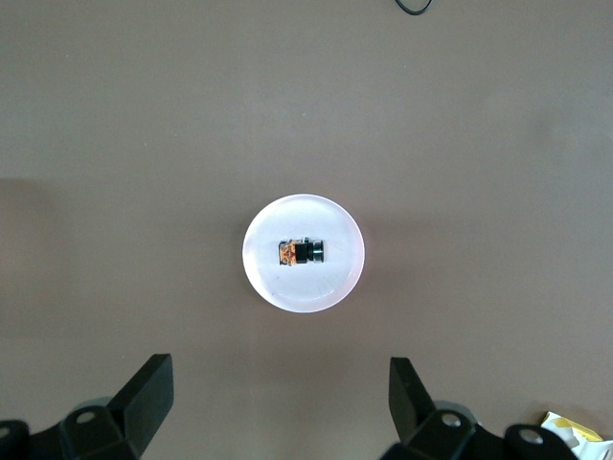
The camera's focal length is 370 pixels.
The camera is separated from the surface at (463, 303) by 59.3 centimeters.
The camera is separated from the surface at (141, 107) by 54.8 centimeters.
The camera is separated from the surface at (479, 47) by 53.0 centimeters.
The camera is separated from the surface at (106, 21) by 52.9 centimeters.
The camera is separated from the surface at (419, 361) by 61.0 centimeters.
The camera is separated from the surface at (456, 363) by 61.0 centimeters.
